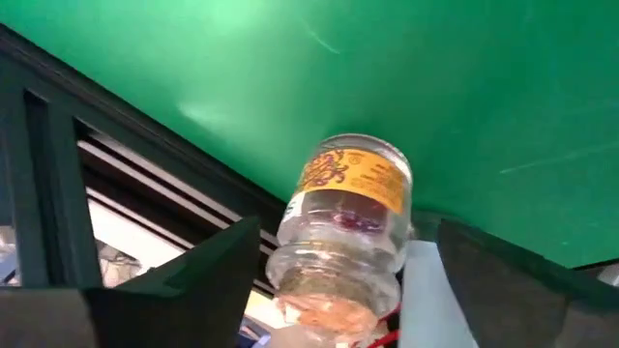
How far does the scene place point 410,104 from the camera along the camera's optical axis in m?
0.11

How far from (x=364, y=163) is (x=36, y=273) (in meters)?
0.11

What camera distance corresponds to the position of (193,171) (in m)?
0.14

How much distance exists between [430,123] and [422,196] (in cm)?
3.9

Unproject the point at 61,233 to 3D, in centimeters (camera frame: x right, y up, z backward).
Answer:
(-8.9, -2.0, -11.0)

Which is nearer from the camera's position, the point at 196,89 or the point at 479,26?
the point at 479,26

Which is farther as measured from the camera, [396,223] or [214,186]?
[214,186]

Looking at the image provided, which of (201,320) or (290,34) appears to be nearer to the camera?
(201,320)

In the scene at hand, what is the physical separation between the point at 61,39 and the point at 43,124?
0.112 ft

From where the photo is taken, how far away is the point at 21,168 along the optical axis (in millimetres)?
110

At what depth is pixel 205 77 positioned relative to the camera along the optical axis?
11.9cm

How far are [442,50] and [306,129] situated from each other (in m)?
0.06

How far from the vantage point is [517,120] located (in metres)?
0.10

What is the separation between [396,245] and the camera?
87mm

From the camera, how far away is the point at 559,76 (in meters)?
0.09

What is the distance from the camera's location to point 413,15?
0.09m

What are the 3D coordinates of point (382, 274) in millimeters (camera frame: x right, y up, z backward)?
(18, -25, -81)

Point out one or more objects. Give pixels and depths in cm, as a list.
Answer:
- yellow label [360,176]: 9.4 cm
